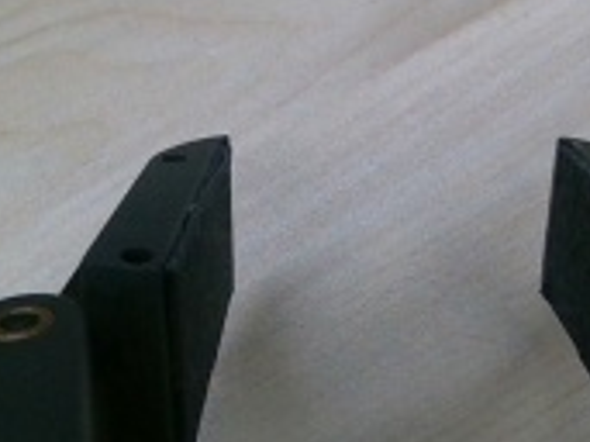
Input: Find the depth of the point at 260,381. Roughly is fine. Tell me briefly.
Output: The point at 260,381 sits 12 cm from the camera.
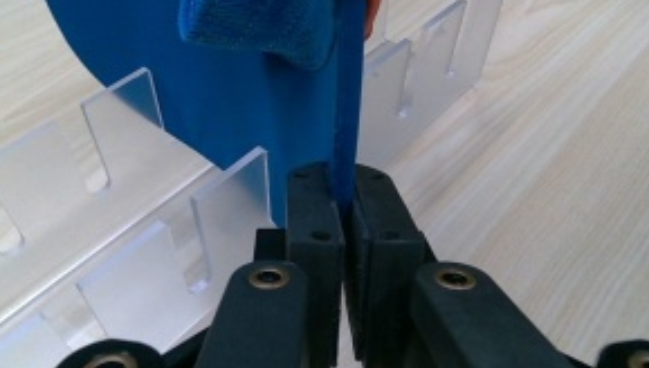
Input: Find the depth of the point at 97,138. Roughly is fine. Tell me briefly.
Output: The point at 97,138 sits 18 cm from the camera.
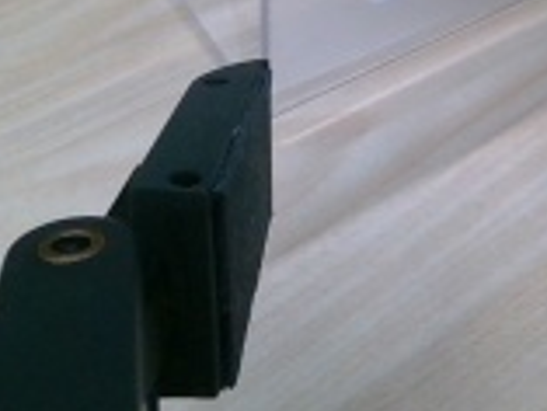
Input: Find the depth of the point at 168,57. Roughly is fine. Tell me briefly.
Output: The point at 168,57 sits 19 cm from the camera.
